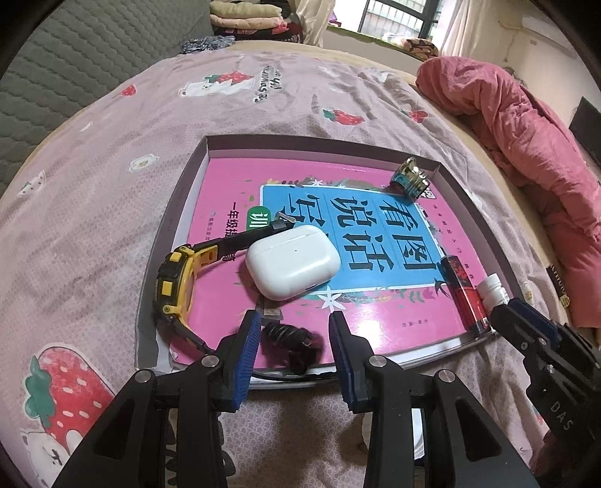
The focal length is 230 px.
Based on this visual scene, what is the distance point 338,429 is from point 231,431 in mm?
63

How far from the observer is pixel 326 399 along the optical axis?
0.12 meters

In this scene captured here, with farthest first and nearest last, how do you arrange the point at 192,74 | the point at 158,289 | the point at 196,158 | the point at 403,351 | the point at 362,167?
the point at 192,74 > the point at 362,167 > the point at 196,158 > the point at 403,351 > the point at 158,289

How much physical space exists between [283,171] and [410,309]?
7.00 inches

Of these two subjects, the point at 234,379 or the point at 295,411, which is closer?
the point at 234,379

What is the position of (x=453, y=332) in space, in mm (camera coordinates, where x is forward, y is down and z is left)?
(148, 60, -125)

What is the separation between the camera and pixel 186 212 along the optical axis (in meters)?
0.17

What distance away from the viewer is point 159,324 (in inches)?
4.49

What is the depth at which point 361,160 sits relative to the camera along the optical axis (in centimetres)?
25.4

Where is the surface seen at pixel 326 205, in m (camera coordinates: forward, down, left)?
(0.206, -0.047, -0.028)

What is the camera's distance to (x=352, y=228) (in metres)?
0.19

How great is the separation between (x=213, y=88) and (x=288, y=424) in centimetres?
51.3

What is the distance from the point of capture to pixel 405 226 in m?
0.21

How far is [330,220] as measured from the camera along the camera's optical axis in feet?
0.64

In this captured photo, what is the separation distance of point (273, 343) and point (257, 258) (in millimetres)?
52

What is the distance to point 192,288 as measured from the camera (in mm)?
131

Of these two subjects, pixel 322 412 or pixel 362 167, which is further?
pixel 362 167

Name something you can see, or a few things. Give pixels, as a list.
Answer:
- black spiral hair tie (291, 344)
